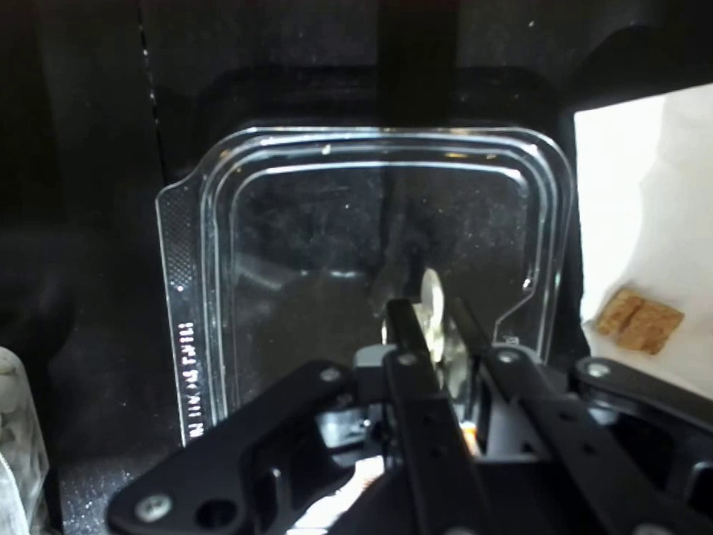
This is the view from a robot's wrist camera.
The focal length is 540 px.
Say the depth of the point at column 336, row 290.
0.198 m

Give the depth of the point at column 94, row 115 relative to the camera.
0.168 m

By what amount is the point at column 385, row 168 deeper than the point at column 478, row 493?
0.107 m

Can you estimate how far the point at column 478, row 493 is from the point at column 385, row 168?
0.125 m

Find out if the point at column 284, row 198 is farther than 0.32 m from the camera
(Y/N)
N

